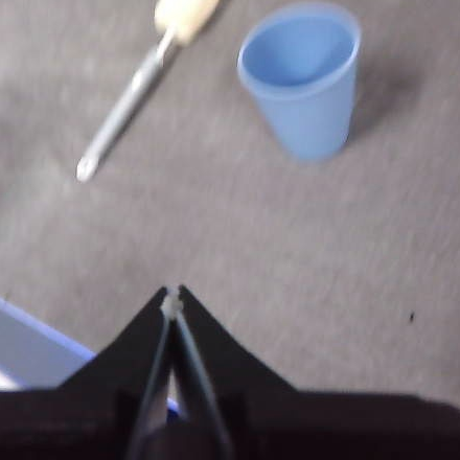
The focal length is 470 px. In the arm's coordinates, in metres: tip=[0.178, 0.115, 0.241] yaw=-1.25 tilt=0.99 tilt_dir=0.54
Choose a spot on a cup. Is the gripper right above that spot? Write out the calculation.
Cup: at (298, 58)
Where the gripper would land: (280, 427)
Offset right in the picture ≈ 0.056 m
Offset up in the picture ≈ 0.257 m
Picture right, in the arm's axes = (cos(yaw), sin(yaw)) = (cos(-1.25), sin(-1.25)) = (0.315, -0.949)
Picture up, in the arm's axes = (-sin(yaw), cos(yaw)) = (0.949, 0.315)
Move = offset right × picture right + offset up × picture up = 0.056 × (0.315, -0.949) + 0.257 × (0.949, 0.315) = (0.262, 0.028) m
Goal = tip + move = (0.178, 0.115) + (0.262, 0.028) = (0.440, 0.143) m
Length of the move = √(0.262² + 0.028²) = 0.263 m
Lined up (within 0.02 m)? 0.263 ≥ 0.02, so no
